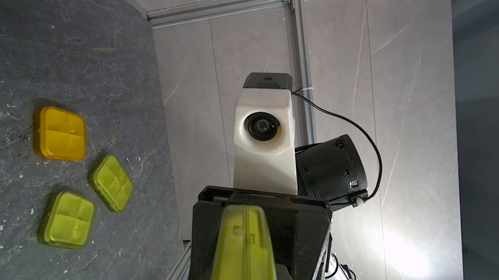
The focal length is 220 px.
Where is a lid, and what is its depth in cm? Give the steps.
Position in the image: (111, 181)
Opposite edges: (98, 164), (127, 202)
Apparent span = √((127 − 98)² + (202 − 164)²) = 48 px
True span ≈ 9.2 cm
Distance from the camera = focal length × true span / apparent span = 220 × 9.2 / 48 = 42.2 cm
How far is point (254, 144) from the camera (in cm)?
14.0
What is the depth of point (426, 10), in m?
0.689
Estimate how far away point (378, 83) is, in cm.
72.0
